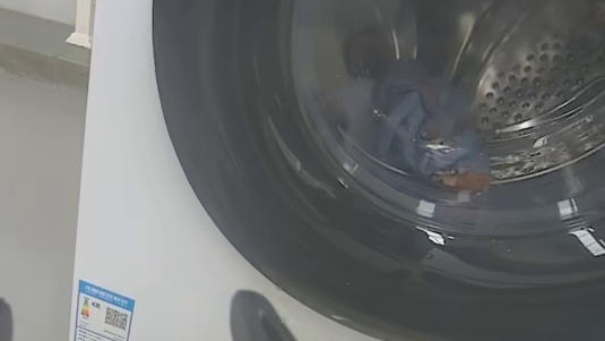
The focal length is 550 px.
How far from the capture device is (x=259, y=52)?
1.428 feet

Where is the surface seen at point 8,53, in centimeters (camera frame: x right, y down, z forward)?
(-67.6, -28.7, 121.6)

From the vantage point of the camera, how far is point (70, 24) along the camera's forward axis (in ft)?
4.438

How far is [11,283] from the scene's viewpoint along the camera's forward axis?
2.267 feet

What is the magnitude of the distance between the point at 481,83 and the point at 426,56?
0.141 feet

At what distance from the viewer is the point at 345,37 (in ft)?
1.494

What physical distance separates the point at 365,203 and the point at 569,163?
0.490 ft

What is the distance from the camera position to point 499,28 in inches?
17.68

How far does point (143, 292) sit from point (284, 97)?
0.246 m

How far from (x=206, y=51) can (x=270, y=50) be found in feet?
0.179

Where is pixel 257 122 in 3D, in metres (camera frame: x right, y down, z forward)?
(-0.035, -0.036, 0.442)

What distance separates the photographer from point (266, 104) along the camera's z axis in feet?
1.461

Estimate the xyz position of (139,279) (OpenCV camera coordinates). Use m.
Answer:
(-0.161, 0.110, 0.540)

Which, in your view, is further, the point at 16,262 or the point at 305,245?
the point at 16,262

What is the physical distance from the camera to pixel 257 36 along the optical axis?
1.411 feet

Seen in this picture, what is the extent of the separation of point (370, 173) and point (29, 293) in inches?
19.21

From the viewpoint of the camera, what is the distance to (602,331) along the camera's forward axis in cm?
45.3

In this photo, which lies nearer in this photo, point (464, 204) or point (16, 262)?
point (464, 204)

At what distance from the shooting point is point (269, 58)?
44.6cm

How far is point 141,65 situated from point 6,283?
1.441ft
